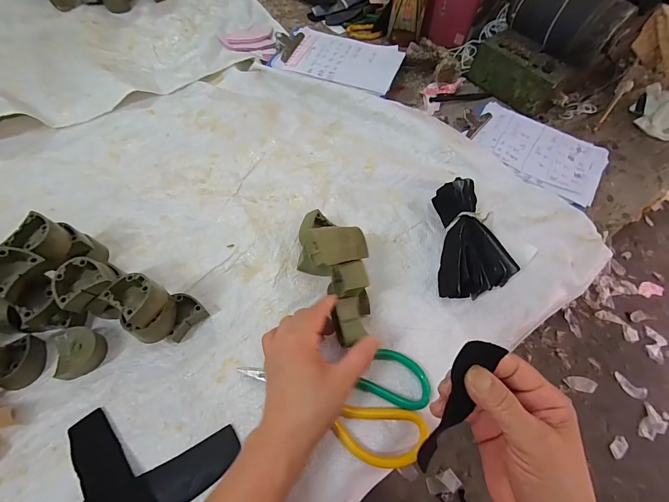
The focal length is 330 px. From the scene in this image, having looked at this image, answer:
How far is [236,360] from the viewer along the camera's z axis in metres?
0.350

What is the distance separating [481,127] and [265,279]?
43.0 centimetres

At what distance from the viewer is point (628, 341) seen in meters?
1.090

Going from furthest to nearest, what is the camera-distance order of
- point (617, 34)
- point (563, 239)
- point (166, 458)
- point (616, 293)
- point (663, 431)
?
point (616, 293)
point (663, 431)
point (617, 34)
point (563, 239)
point (166, 458)

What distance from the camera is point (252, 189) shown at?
1.506 ft

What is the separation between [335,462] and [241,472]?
0.097 meters

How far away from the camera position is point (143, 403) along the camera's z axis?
32.5cm

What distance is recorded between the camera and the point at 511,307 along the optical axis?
391 mm

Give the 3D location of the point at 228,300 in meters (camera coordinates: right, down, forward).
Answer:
(-0.124, 0.058, 0.384)

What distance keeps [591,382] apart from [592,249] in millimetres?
859

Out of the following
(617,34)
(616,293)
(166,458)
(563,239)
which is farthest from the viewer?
(616,293)

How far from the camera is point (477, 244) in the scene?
0.386 meters

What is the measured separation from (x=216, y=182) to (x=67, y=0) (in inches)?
22.89

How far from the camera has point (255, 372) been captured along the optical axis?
339mm

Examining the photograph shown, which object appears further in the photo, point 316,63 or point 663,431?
point 663,431

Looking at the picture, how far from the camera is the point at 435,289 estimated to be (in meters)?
0.398

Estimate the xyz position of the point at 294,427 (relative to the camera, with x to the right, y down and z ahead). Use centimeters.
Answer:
(-3.1, 13.8, 25.6)

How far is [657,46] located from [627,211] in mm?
1484

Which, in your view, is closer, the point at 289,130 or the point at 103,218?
the point at 103,218

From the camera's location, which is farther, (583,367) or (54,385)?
(583,367)

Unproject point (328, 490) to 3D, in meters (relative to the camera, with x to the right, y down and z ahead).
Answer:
(-0.006, 0.218, 0.299)

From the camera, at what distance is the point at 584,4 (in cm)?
46.8

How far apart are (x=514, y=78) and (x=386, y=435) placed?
587 millimetres
